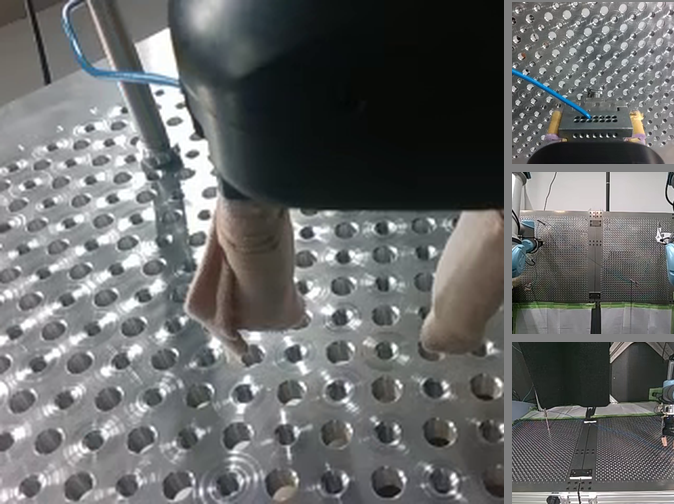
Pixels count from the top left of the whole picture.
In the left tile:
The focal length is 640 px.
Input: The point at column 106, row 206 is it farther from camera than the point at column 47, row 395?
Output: Yes
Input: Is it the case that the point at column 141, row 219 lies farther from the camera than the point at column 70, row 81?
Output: No
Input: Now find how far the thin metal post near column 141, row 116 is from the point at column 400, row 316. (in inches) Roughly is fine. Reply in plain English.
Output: Roughly 6 in in a straight line.
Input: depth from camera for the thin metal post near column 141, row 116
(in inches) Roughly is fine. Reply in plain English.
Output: Roughly 11 in from the viewpoint.
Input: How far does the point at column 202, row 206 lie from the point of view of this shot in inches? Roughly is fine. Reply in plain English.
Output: Approximately 10 in.
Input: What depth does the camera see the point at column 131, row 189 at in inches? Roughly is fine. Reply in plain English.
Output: About 11 in from the camera.
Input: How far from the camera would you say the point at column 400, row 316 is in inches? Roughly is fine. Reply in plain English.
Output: About 8 in.
